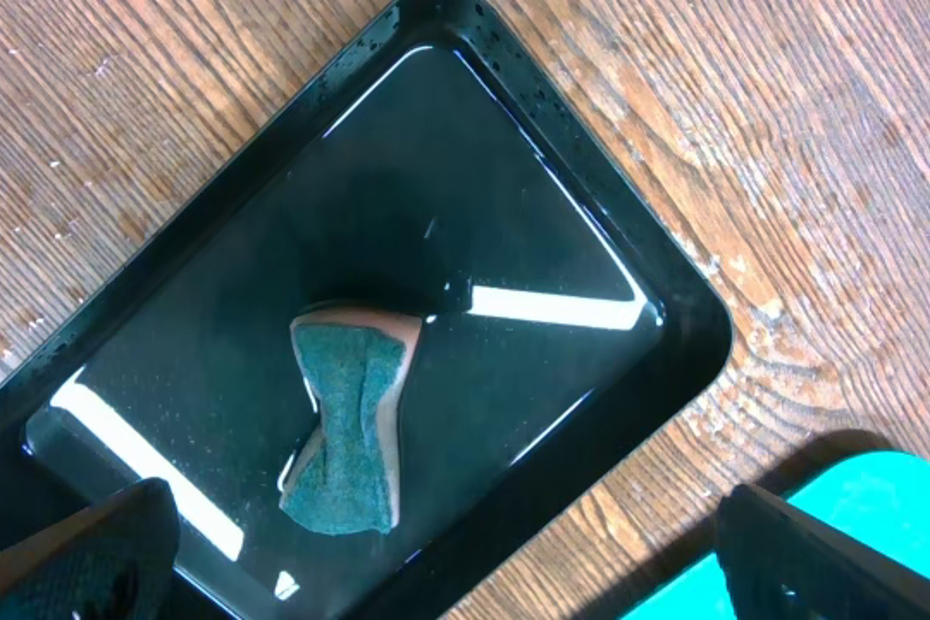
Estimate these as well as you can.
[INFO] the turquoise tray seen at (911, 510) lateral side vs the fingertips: right
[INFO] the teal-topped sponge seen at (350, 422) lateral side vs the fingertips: left
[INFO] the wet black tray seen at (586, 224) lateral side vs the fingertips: right
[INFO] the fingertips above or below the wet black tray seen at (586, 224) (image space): below
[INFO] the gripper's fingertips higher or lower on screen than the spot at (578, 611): higher
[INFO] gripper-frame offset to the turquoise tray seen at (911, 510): right 244 millimetres, then down 150 millimetres, then forward 146 millimetres
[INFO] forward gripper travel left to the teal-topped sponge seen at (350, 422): 108 millimetres
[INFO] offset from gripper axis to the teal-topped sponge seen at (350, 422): left 39 millimetres, then down 64 millimetres
